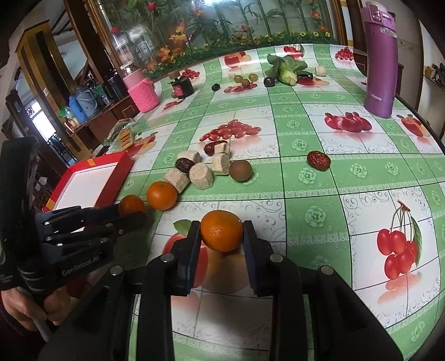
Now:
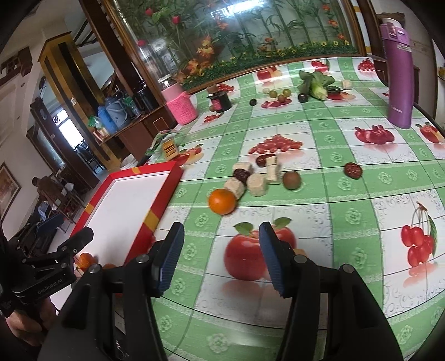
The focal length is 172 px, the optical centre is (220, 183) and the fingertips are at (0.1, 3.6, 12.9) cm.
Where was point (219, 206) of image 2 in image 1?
[157, 200]
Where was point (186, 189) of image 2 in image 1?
[133, 181]
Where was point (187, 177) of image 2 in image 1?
[137, 168]
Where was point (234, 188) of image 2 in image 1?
[175, 181]
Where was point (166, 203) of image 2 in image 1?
[113, 197]
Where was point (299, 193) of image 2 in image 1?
[250, 186]
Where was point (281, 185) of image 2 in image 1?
[229, 177]
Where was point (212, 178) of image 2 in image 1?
[159, 168]
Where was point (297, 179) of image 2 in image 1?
[248, 169]
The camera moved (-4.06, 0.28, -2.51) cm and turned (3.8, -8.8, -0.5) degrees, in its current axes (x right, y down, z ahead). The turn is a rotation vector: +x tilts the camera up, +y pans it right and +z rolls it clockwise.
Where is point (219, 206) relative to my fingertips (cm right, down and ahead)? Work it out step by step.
Same point in image 1: (157, 200)
Lens distortion: too large to triangulate
Estimated depth ≈ 20.8 cm
Right of the camera = (x - centre x) · depth / focal length = (219 - 220) · 20.8 / 172 = -0.1 cm
Down from the camera = (y - centre y) · depth / focal length = (206 - 183) · 20.8 / 172 = 2.8 cm
From the fingertips = (right, down, depth) - fingertips = (-0.1, 2.8, 20.8) - (0.1, 3.6, 12.9) = (-0.2, -0.8, 7.9) cm
Between the fingers? no
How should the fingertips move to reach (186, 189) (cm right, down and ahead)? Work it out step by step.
Same point in image 1: (133, 181)
Lens distortion: too large to triangulate
Estimated depth ≈ 29.9 cm
Right of the camera ≈ -6.1 cm
Down from the camera ≈ 1.1 cm
From the fingertips = (right, down, depth) - fingertips = (-6.1, 1.1, 29.9) - (0.1, 3.6, 12.9) = (-6.2, -2.5, 17.0) cm
Between the fingers? no
